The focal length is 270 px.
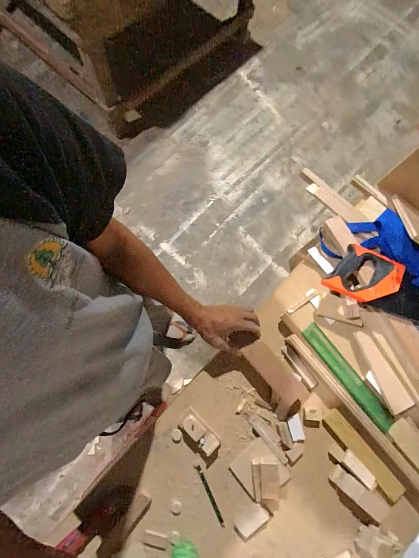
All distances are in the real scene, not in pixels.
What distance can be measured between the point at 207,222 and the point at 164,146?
0.532 meters

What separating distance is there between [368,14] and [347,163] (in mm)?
832

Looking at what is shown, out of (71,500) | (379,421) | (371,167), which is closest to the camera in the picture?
(379,421)

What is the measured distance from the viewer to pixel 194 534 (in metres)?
0.528

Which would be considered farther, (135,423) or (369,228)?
(135,423)

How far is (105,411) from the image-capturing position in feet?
1.299

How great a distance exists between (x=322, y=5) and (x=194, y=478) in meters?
2.249

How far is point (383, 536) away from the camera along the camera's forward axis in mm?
513

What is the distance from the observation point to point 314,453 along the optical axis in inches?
22.28

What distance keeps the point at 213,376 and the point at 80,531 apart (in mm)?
384

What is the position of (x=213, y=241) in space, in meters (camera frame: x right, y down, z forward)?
(0.022, -0.211, 1.521)

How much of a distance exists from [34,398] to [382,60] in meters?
2.243

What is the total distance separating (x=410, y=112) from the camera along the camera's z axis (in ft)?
4.995

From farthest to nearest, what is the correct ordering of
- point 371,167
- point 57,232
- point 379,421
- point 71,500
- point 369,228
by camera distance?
point 371,167 > point 71,500 > point 369,228 > point 379,421 > point 57,232

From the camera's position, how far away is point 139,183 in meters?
1.547

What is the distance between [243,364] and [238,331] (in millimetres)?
83

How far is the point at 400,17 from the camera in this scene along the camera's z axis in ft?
5.006

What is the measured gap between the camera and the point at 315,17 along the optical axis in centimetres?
153.7

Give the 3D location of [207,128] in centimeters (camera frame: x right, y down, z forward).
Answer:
(-1.3, -90.5, 161.4)

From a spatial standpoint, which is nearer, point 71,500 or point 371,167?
point 71,500

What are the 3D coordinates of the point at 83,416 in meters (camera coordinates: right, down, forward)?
(-0.162, 0.178, 0.347)

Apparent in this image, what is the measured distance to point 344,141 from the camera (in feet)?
5.171

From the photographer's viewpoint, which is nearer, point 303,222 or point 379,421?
point 379,421
